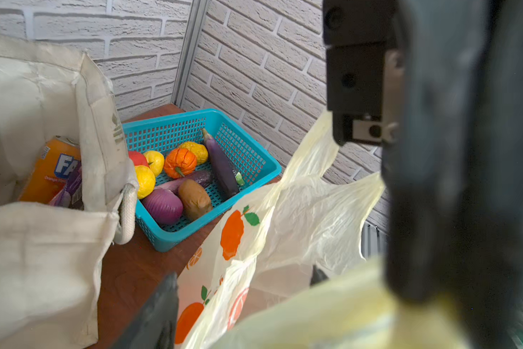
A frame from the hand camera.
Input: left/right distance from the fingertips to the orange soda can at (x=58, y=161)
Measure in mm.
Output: Centering the tool tip on the orange soda can at (x=58, y=161) calls for a sideways translation of 288mm to the left.
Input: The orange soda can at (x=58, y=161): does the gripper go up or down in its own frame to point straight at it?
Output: In the gripper's own frame, pointing straight at the orange soda can at (x=58, y=161) requires the gripper to move down.
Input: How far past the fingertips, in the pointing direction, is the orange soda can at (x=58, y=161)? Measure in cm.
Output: Ignoring sideways offset, the orange soda can at (x=58, y=161) is ahead of the fingertips along the tool axis by 26.5cm.
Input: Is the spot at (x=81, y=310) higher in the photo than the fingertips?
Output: No.
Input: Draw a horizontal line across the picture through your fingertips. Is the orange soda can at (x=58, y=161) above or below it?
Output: The orange soda can at (x=58, y=161) appears above the fingertips in the picture.
